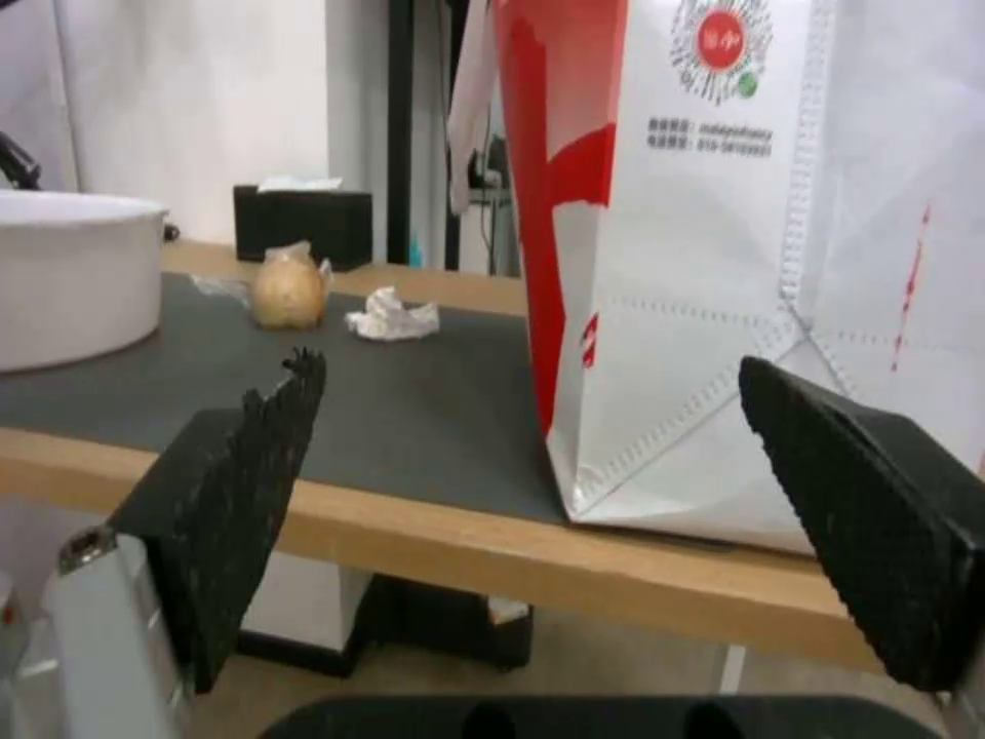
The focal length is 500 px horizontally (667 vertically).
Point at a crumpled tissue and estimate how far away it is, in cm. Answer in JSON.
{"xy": [393, 315], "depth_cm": 53.3}
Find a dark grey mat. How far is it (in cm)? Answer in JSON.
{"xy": [411, 400], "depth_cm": 40.8}
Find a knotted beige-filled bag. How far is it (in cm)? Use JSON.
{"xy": [288, 290], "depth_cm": 53.6}
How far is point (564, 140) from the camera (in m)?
0.273
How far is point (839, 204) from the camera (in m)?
0.235
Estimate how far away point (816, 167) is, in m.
0.236
